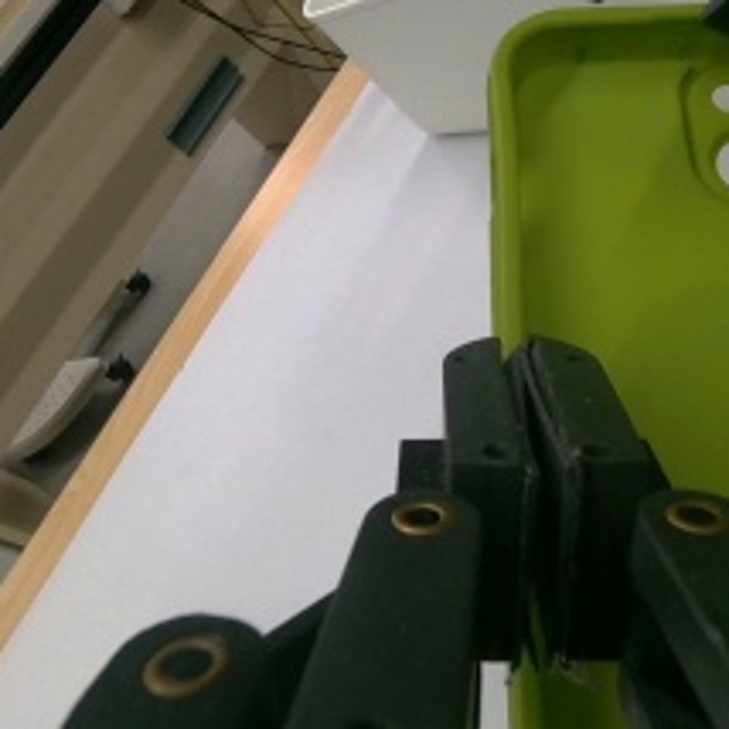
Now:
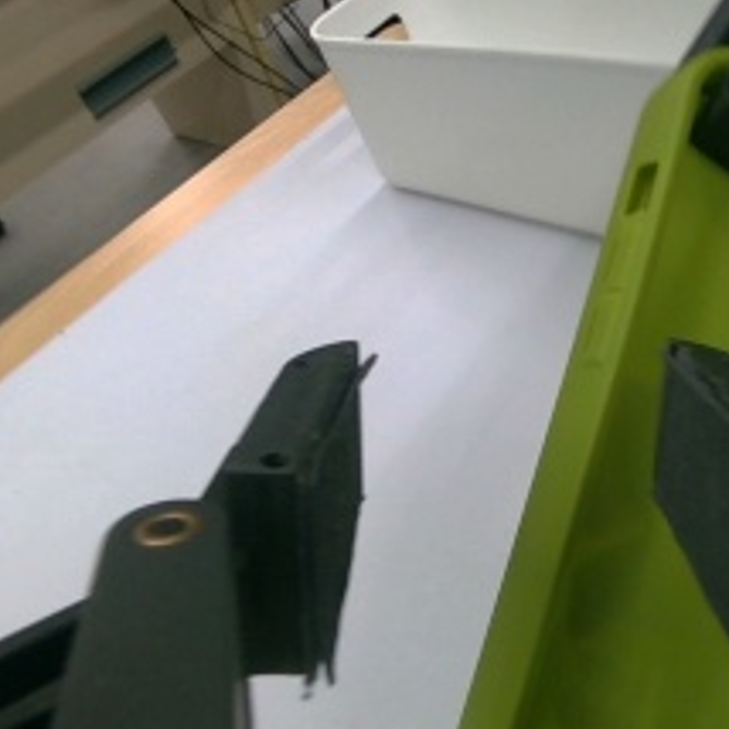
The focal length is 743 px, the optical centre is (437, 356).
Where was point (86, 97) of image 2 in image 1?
[174, 138]
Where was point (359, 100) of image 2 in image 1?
[375, 63]
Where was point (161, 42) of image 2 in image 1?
[223, 64]
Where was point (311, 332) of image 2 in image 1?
[391, 305]
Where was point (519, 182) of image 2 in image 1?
hidden
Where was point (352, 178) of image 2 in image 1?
[396, 141]
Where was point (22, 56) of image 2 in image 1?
[110, 121]
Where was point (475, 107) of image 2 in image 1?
[478, 29]
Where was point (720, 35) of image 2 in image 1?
moved
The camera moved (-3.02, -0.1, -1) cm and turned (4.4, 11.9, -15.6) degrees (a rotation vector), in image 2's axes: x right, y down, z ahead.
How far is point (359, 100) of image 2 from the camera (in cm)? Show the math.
Match in image 1: (375, 63)
Lens distortion: small
Corrected for the turn = (375, 63) rotated by (-4.4, -11.9, 15.6) degrees = (296, 93)
Parallax in x = 296 − 359 = -63 px
Pixels from centre = 296 − 437 = -141 px
Depth = (focal length × move right − pixels from centre × move ahead) / parallax = (743 × (-3.02) − (-141) × (-1)) / (-63) = (-2243.86 − 141) / (-63) = -2384.86 / (-63) = 37.9 cm
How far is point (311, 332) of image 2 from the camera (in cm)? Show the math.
Match in image 1: (391, 305)
Lens distortion: small
Corrected for the turn = (391, 305) rotated by (-4.4, -11.9, 15.6) degrees = (242, 329)
Parallax in x = 242 − 311 = -69 px
Pixels from centre = 242 − 437 = -195 px
Depth = (focal length × move right − pixels from centre × move ahead) / parallax = (743 × (-3.02) − (-195) × (-1)) / (-69) = (-2243.86 − 195) / (-69) = -2438.86 / (-69) = 35.3 cm
